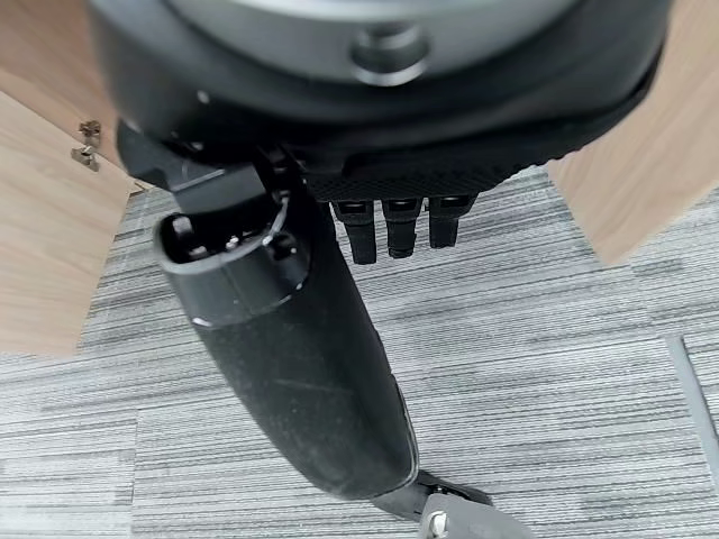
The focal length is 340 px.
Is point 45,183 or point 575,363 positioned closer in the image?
point 575,363

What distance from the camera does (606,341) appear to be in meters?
0.53

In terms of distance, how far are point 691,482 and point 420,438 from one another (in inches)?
14.45

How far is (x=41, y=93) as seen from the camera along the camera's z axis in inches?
24.37

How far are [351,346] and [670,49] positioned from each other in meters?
0.37

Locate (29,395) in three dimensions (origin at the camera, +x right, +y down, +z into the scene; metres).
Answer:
(-0.797, 0.277, 0.824)

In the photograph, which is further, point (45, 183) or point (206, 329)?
point (45, 183)

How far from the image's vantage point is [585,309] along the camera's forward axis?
0.55 metres

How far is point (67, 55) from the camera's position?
65.4 centimetres

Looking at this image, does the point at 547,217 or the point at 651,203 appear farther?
the point at 547,217

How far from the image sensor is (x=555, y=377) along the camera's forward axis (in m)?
0.54

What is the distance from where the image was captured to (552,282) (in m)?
0.58

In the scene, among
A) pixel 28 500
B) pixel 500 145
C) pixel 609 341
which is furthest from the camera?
pixel 28 500

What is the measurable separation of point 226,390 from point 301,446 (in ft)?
2.22

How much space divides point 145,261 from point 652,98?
949 mm

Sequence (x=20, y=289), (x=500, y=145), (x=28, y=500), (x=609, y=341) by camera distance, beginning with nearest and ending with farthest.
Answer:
(x=500, y=145) → (x=609, y=341) → (x=20, y=289) → (x=28, y=500)

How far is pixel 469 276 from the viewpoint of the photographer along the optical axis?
0.61 m

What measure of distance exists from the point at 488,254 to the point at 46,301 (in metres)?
0.85

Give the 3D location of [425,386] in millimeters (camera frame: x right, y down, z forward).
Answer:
(116, 182, 590)

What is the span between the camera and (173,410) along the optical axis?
709 mm

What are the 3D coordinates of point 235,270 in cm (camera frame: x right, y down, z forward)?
(-2.3, -0.2, 6.3)

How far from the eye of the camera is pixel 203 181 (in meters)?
0.06

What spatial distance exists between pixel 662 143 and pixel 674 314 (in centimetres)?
33.4
